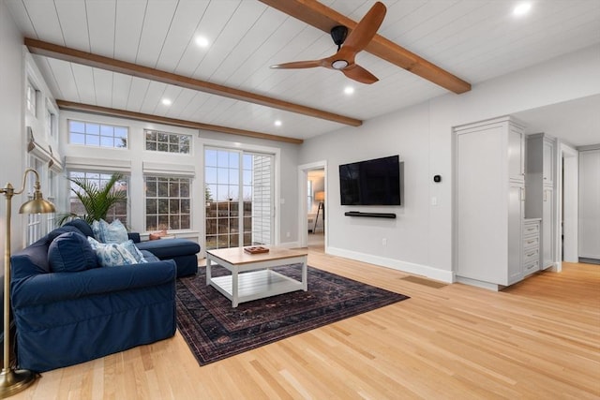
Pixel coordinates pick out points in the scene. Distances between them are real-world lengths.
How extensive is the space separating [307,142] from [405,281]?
4.02m

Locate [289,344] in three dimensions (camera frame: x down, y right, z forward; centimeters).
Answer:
(117, -9, 228)

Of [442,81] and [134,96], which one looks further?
[134,96]

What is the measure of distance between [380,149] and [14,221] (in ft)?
15.9

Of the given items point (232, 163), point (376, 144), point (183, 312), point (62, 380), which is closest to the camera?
point (62, 380)

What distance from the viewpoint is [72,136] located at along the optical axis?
4.55 meters

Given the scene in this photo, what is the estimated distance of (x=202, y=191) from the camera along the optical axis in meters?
5.66

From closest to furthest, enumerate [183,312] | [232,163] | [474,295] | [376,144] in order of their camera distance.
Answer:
[183,312], [474,295], [376,144], [232,163]

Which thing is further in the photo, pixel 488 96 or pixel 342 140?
pixel 342 140

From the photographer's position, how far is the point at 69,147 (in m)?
4.48

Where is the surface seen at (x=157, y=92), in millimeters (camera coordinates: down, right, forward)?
(-1511, -2004, 3949)

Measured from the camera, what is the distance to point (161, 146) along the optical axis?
212 inches

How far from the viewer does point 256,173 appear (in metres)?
6.73

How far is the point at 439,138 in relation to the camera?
13.5 ft

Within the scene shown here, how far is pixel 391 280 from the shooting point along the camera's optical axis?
4.09 metres

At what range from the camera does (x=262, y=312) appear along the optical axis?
2900 mm

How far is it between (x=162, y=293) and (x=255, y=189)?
450cm

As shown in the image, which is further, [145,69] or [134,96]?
[134,96]

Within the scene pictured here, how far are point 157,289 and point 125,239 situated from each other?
2.06m

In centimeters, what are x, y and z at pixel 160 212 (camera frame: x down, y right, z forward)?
(23, -262, 529)

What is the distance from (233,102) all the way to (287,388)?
12.7 feet

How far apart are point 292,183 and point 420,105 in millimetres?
3504

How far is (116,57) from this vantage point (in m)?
2.96
